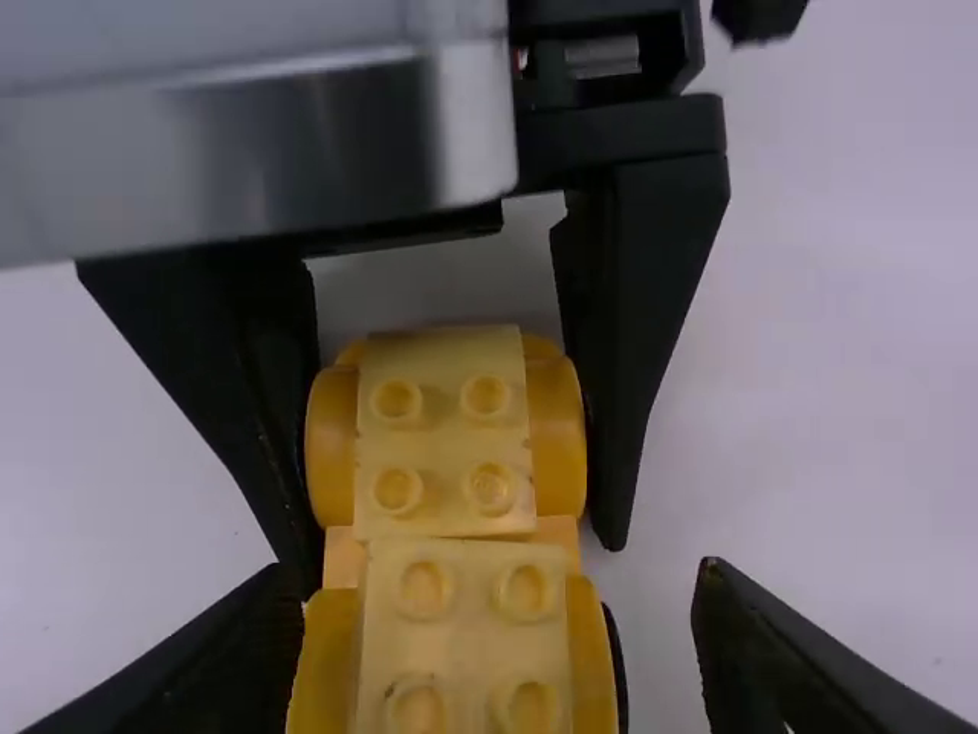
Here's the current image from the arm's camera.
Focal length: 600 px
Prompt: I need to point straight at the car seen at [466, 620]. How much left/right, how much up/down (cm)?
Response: 0.4 centimeters left, 0.3 centimeters down.

